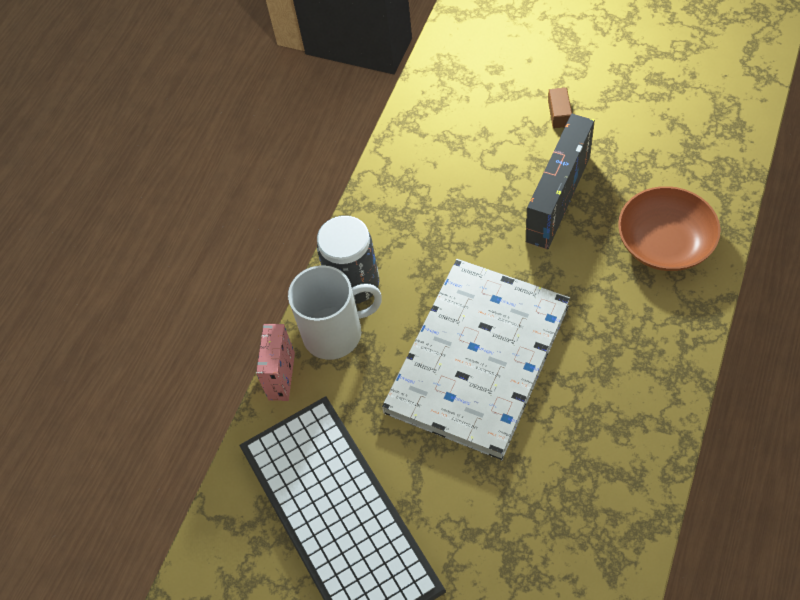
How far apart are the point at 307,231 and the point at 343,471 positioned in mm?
1220

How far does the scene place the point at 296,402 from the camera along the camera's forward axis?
4.450 feet

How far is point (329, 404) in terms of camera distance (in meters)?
1.335

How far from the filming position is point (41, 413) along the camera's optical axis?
2244 mm

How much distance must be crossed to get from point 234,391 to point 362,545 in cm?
105.3

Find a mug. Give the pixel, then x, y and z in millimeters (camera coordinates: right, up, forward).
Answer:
(326, 300), at (-102, -1, 1404)

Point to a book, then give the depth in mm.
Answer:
(477, 358), 1341 mm

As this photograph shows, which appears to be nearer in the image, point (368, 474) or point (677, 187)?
point (368, 474)

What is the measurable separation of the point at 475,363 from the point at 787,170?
1.402m

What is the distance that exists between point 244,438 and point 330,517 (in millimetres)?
168

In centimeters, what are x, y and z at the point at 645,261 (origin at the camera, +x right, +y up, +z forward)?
(33.4, 5.2, 137.8)

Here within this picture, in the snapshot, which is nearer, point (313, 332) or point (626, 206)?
point (313, 332)

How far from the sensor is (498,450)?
50.16 inches

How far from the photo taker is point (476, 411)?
4.276 feet

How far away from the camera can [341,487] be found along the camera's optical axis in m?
1.273

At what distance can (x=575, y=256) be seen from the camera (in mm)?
1435

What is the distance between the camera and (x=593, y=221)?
146.3cm

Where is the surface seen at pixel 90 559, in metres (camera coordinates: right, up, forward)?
(-0.631, -0.529, 2.066)

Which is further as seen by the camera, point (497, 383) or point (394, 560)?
point (497, 383)
